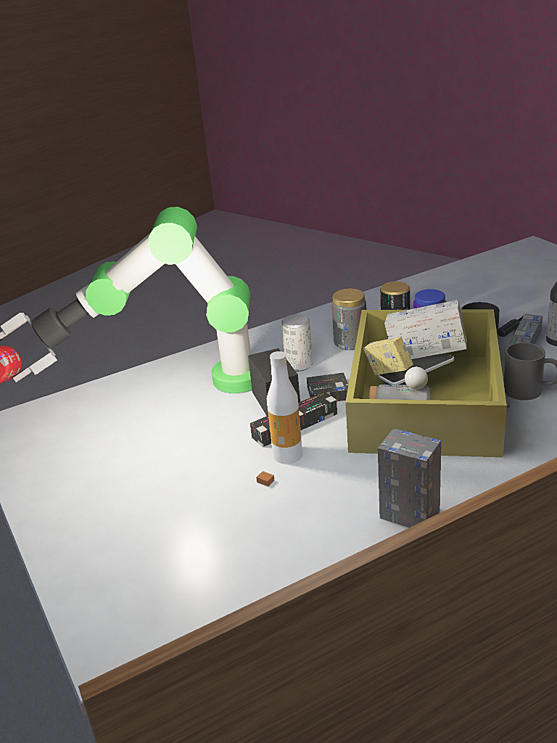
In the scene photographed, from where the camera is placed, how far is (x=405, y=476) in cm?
134.5

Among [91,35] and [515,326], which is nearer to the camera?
[515,326]

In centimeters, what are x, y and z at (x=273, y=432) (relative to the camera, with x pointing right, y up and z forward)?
(-1.1, -11.8, 156.2)

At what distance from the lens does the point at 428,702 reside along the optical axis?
1.081 m

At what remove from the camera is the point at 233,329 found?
175.9 centimetres

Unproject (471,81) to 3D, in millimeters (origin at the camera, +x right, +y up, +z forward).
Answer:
(1010, 1513, 4178)

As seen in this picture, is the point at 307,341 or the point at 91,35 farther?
the point at 91,35

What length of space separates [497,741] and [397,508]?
0.390 meters

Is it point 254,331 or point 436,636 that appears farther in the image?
point 254,331

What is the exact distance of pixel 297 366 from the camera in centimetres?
188.4

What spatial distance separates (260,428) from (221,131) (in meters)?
4.242

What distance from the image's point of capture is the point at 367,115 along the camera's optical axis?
4678mm

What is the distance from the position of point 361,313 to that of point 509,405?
1.316 ft

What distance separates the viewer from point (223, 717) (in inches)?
34.71

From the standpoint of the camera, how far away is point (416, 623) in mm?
991

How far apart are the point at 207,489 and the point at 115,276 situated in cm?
55.4

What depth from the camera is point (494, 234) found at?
448.4 cm
